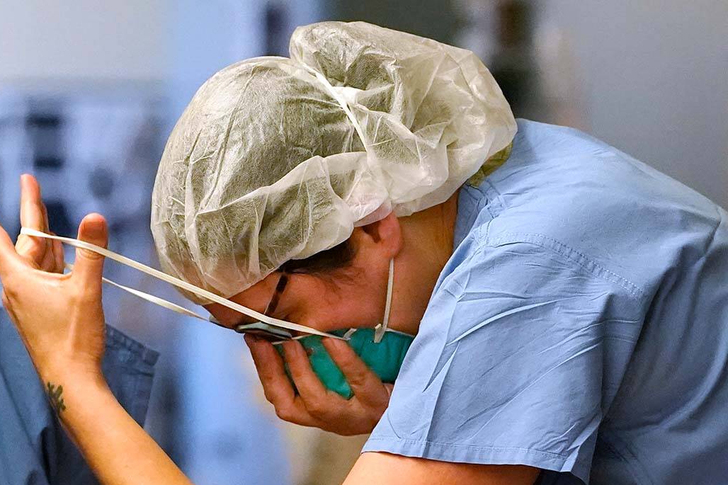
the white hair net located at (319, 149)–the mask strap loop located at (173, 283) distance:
6.3 inches.
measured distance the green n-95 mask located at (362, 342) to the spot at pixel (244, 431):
11.8 inches.
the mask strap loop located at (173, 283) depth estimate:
44.8 inches.
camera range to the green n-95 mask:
45.7 inches.
